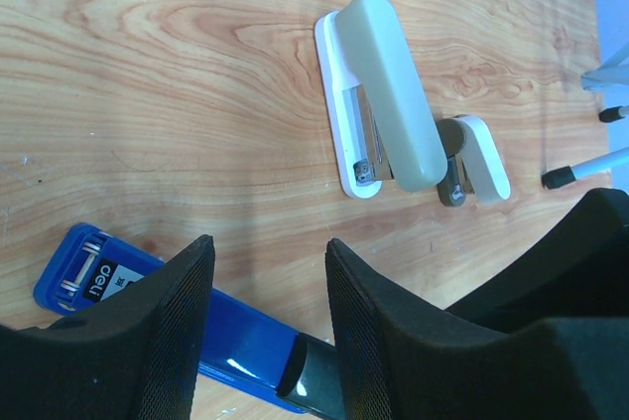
The off-center distance of the stapler located at column 476, row 174 from the gripper centerline is 14.0 cm to the right.
The axial distance from the jaws to the stapler located at column 476, row 174 is 11.9 cm.
